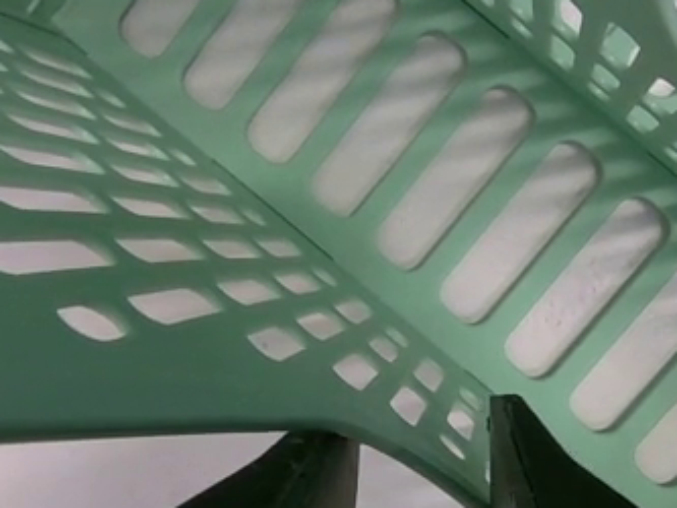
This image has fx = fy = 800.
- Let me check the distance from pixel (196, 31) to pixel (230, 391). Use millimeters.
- roughly 139 mm
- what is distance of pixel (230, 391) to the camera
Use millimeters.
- roughly 122 mm
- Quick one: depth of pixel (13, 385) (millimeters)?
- roughly 99 mm
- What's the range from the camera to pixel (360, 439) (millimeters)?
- roughly 136 mm
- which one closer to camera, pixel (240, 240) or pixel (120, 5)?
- pixel (240, 240)
